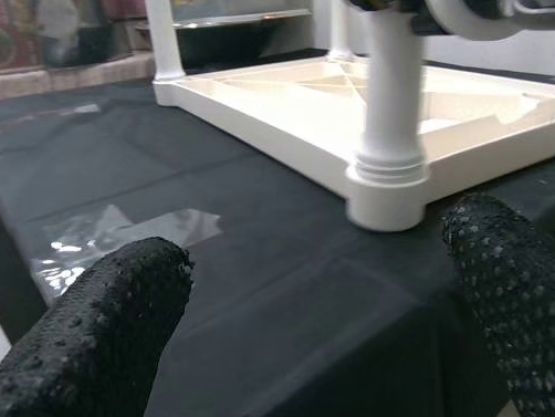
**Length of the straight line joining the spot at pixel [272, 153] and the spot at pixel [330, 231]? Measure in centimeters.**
Approx. 15.2 centimetres.

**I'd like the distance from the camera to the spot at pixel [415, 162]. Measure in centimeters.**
Approx. 28.6 centimetres.

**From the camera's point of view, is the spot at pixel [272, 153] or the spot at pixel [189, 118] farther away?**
The spot at pixel [189, 118].

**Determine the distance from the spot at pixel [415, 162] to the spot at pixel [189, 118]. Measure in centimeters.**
Approx. 38.0 centimetres.

